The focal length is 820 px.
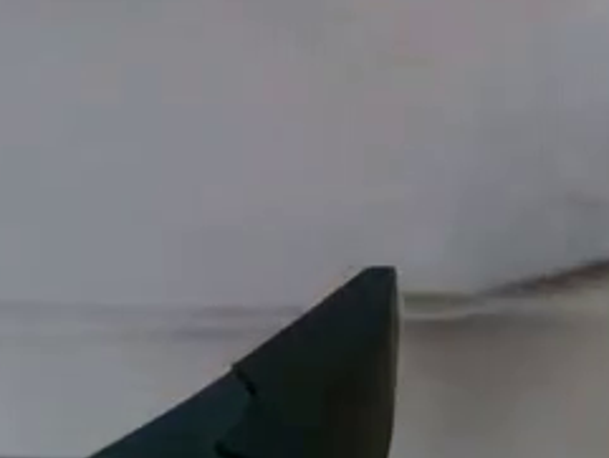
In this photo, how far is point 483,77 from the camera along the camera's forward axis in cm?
13.3

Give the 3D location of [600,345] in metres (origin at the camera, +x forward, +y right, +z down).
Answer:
(0.127, 0.047, 0.019)

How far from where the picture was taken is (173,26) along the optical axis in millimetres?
142

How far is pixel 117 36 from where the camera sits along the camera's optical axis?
0.144 meters

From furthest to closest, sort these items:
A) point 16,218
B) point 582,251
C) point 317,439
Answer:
1. point 16,218
2. point 582,251
3. point 317,439

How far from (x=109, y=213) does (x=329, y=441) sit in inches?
3.43

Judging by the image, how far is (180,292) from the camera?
0.142 metres

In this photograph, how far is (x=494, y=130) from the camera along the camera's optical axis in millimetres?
132

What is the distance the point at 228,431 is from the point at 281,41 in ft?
0.290

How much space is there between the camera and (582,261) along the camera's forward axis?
12.7 centimetres

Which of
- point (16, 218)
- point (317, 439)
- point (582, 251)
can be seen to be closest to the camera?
point (317, 439)

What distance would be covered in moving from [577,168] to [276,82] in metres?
0.052

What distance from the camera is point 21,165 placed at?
150 millimetres

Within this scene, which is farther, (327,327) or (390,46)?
(390,46)

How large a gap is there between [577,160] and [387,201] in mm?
32

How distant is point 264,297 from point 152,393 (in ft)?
0.085

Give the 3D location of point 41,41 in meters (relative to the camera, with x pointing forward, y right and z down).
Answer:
(0.148, -0.044, -0.032)

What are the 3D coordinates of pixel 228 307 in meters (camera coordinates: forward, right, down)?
(0.140, -0.012, 0.013)

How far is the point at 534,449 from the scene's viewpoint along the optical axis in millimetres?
131

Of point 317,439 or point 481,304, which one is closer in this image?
point 317,439

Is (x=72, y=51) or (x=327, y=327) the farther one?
(x=72, y=51)

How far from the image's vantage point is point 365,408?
81 mm

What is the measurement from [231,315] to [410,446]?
1.43 inches
